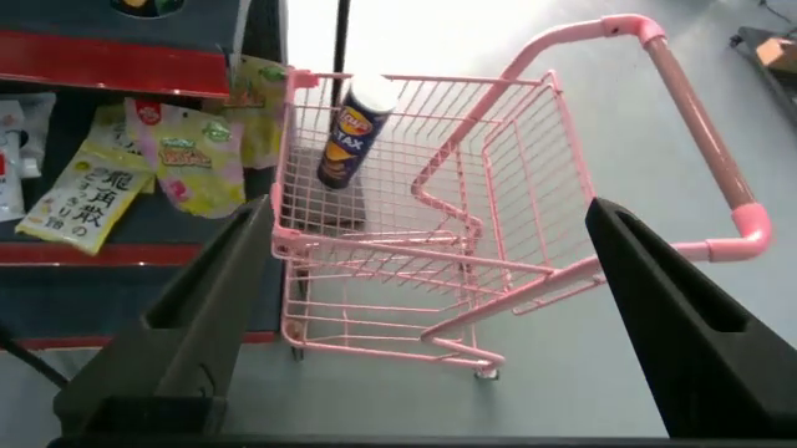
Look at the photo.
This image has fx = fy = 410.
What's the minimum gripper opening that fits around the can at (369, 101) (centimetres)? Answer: 6.1 centimetres
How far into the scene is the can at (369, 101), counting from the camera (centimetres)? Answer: 53.8 centimetres
